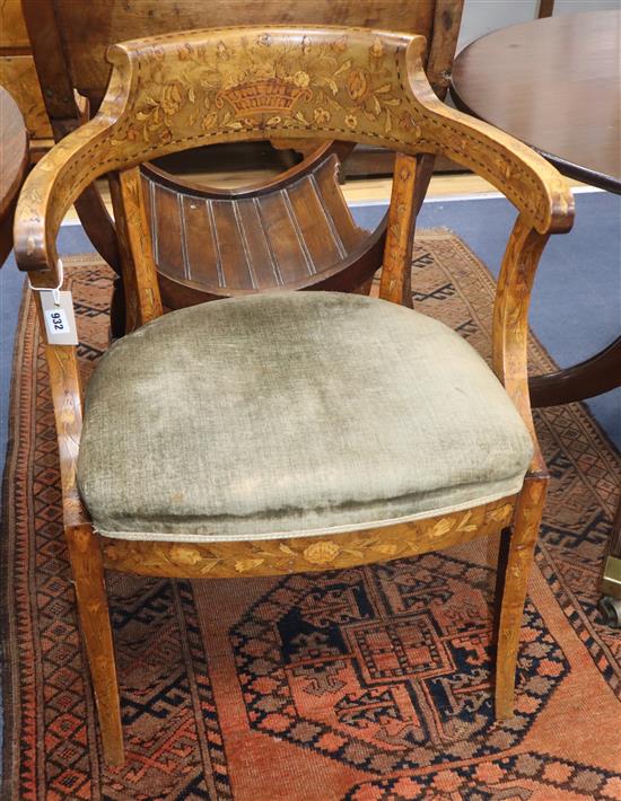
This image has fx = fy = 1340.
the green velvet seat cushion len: 0.47 meters
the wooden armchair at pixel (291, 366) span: 0.83 meters
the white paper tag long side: 0.06 meters
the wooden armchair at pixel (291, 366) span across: 0.53 meters
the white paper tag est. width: 0.03 meters
